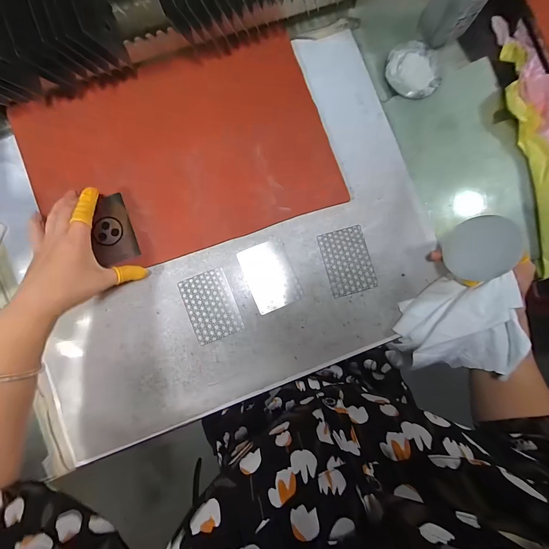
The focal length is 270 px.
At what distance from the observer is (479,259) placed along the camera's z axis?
31.3cm

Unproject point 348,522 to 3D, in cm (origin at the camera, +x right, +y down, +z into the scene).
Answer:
(4.9, 16.3, 17.6)

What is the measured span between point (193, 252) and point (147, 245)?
57 millimetres

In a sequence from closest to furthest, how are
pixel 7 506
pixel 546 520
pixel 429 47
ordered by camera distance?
pixel 546 520 < pixel 7 506 < pixel 429 47

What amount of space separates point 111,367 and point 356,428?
0.972 feet

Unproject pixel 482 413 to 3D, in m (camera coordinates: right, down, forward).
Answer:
(0.291, 0.195, 0.375)

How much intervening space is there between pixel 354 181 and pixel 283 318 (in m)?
0.215

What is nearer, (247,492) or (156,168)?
(247,492)

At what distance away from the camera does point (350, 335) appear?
35.8cm

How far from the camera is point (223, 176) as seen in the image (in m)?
0.362

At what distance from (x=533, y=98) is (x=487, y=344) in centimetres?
35.8

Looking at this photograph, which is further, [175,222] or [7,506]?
[175,222]

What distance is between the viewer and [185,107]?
0.358m

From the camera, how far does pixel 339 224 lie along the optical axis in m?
0.367

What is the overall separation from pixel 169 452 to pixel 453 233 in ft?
4.135

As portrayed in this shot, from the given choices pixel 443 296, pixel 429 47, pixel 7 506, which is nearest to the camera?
pixel 7 506

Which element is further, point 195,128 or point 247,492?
point 195,128

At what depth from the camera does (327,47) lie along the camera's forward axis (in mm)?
386

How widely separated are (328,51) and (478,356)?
0.463 metres

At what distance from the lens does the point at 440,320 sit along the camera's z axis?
0.331m

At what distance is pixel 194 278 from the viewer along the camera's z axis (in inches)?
13.89

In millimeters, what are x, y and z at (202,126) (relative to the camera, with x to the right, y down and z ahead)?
(-96, -199, 361)

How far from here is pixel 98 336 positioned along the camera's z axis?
34.4cm
